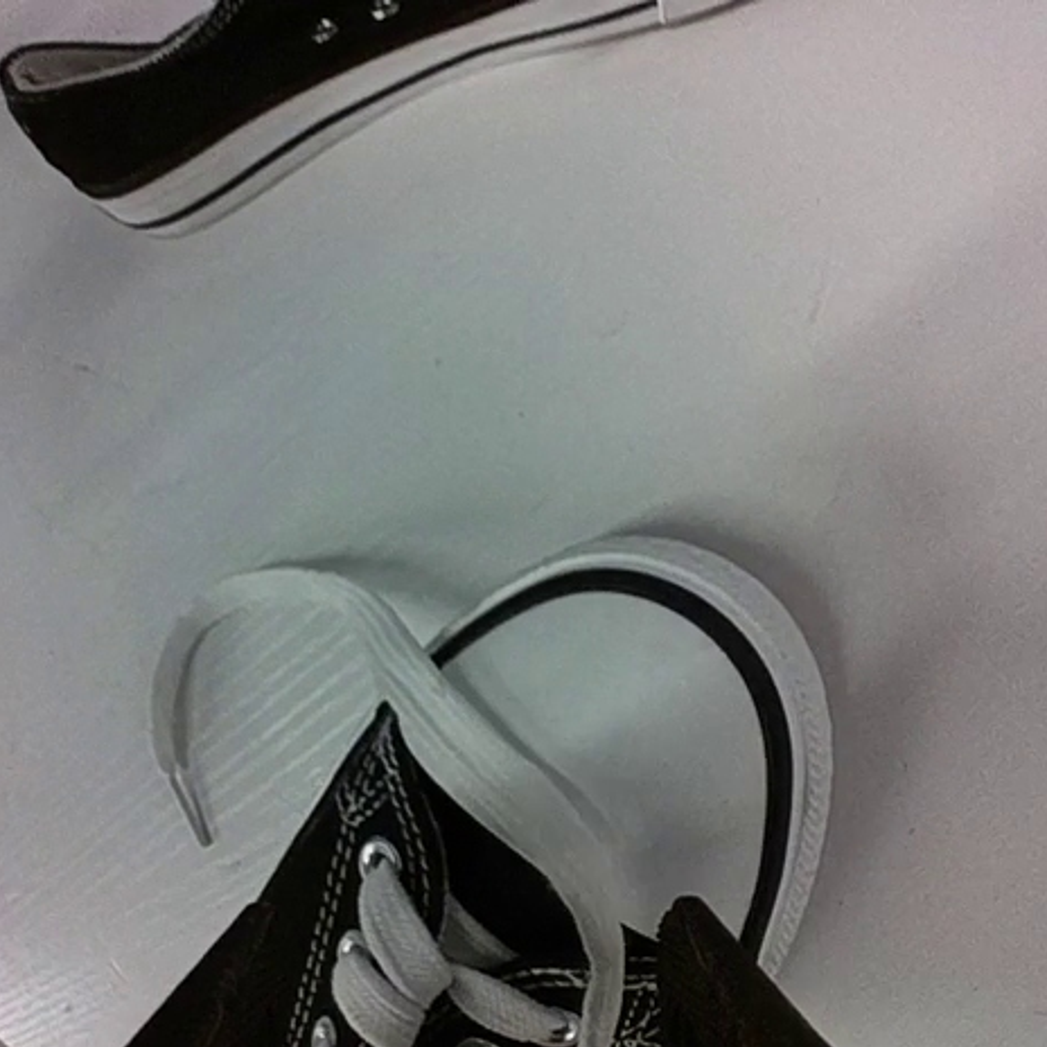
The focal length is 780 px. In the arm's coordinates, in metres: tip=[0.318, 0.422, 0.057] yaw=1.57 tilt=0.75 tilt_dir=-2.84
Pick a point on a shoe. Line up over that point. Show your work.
Shoe: at (183, 125)
Going straight down, the gripper lands at: (519, 905)
Gap right in the picture: about -0.088 m
Gap up in the picture: about 0.179 m
Picture right, in the arm's axes = (cos(yaw), sin(yaw)) = (cos(1.57), sin(1.57)) = (0.001, 1.000)
Picture up, in the arm's axes = (-sin(yaw), cos(yaw)) = (-1.000, 0.001)
Move = gap right * picture right + gap up * picture up = -0.088 * (0.001, 1.000) + 0.179 * (-1.000, 0.001) = (-0.179, -0.088) m
Target = tip + move = (0.318, 0.422) + (-0.179, -0.088) = (0.139, 0.334) m
Length of the move = sqrt((-0.179)^2 + (-0.088)^2) = 0.199 m
Lined up before the move (within 0.02 m)? 0.199 >= 0.02, so no
